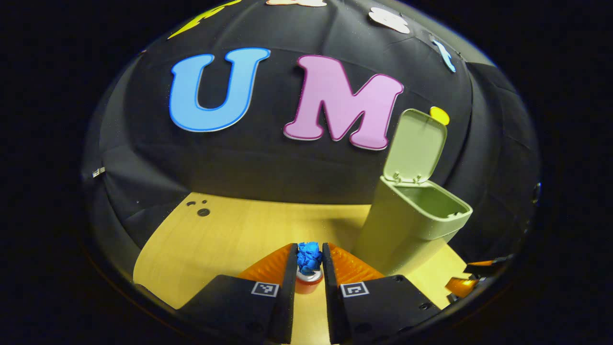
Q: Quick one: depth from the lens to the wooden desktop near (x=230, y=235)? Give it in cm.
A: 41.4 centimeters
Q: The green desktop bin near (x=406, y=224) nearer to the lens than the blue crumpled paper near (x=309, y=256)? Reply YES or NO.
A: NO
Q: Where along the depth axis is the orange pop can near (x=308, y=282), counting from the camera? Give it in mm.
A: 216 millimeters
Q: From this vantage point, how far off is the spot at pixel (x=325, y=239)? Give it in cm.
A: 46.2 centimeters
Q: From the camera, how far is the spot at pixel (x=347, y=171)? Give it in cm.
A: 52.8 centimeters
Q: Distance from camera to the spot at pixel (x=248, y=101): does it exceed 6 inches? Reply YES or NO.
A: YES
